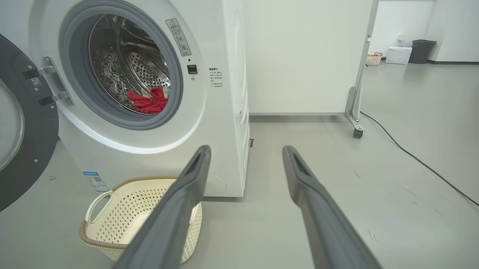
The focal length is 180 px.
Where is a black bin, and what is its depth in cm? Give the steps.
Position in the image: (423, 50)
Endpoints: (420, 63), (424, 39)
Span in pixels = sqrt((424 - 420)**2 + (63 - 39)**2) = 24 px
True span ~ 28.0 cm
Distance = focal length * true span / span in pixels = 180 * 28.0 / 24 = 210.0 cm
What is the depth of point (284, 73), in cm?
98.0
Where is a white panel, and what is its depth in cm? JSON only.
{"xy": [299, 56], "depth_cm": 92.3}
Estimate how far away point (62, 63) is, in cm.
45.7
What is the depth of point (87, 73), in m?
0.522
